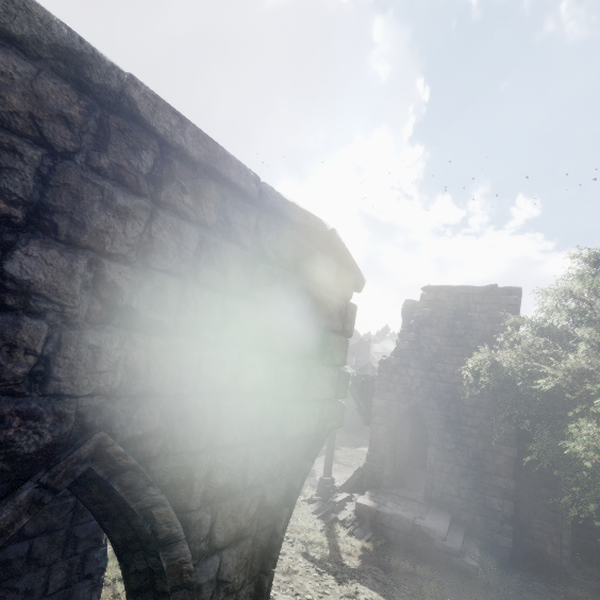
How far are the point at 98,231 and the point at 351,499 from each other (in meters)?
16.0

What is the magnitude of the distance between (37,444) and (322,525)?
14073mm

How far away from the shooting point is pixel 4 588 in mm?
4326

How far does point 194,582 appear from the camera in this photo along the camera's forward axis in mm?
2530

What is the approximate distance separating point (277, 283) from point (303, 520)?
13283mm

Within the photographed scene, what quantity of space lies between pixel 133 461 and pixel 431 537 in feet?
45.7

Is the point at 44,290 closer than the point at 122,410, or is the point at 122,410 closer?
the point at 44,290

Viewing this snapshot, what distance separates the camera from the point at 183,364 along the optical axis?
249cm

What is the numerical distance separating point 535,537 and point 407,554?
5.75 m

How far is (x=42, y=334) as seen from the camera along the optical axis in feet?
5.90

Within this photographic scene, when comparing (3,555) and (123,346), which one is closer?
(123,346)

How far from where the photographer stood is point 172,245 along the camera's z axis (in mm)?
2388

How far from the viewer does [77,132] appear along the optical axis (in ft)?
6.20

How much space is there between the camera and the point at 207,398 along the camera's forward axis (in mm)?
2686

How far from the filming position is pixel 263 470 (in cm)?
326

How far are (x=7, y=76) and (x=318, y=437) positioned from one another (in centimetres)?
387

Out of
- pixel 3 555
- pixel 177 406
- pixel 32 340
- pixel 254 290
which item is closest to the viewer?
pixel 32 340

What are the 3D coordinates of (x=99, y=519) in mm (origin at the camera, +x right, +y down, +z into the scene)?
(-1256, 1381, 2205)

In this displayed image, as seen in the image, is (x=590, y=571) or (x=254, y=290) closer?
(x=254, y=290)

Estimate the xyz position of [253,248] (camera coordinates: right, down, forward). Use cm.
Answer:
(-41, -46, 304)

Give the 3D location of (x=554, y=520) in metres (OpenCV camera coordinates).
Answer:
(10.14, 8.77, 13.23)

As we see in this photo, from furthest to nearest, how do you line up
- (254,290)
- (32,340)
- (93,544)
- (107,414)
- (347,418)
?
(347,418) > (93,544) > (254,290) > (107,414) > (32,340)

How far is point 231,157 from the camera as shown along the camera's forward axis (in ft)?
8.99
